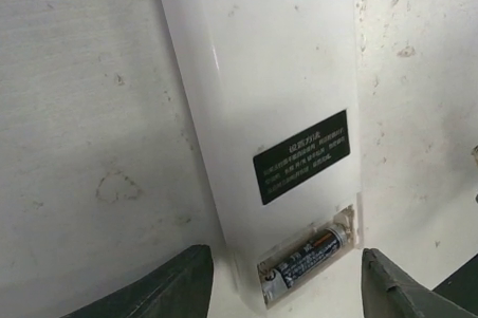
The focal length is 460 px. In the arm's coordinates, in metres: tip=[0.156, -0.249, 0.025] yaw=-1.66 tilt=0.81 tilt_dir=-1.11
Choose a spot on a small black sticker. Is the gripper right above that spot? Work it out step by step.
Small black sticker: pixel (310, 150)
Where the gripper would land: (278, 251)
Offset right in the picture ≈ 0.011 m
Offset up in the picture ≈ 0.032 m
Picture right, in the arm's axes = (cos(yaw), sin(yaw)) = (cos(-1.66), sin(-1.66)) = (-0.089, -0.996)
Picture up, in the arm's axes = (-sin(yaw), cos(yaw)) = (0.996, -0.089)
Move = offset right · picture right + offset up · picture up = 0.011 · (-0.089, -0.996) + 0.032 · (0.996, -0.089) = (0.031, -0.014) m
Target = tip + move = (0.156, -0.249) + (0.031, -0.014) = (0.187, -0.263) m
Length of the move = √(0.031² + (-0.014)²) = 0.034 m
Lined up (within 0.02 m)? 0.034 ≥ 0.02, so no
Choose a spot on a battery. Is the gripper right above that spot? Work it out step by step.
Battery: pixel (329, 240)
Where the gripper would land: (278, 251)
Offset right in the picture ≈ 0.027 m
Offset up in the picture ≈ -0.011 m, after correcting for the viewing angle (in raw pixels, the point is above the landing spot)
Picture right, in the arm's axes = (cos(yaw), sin(yaw)) = (cos(-1.66), sin(-1.66)) = (-0.089, -0.996)
Picture up, in the arm's axes = (-sin(yaw), cos(yaw)) = (0.996, -0.089)
Move = offset right · picture right + offset up · picture up = 0.027 · (-0.089, -0.996) + (-0.011) · (0.996, -0.089) = (-0.013, -0.026) m
Target = tip + move = (0.156, -0.249) + (-0.013, -0.026) = (0.143, -0.275) m
Length of the move = √((-0.013)² + (-0.026)²) = 0.029 m
Lined up (within 0.02 m)? 0.029 ≥ 0.02, so no
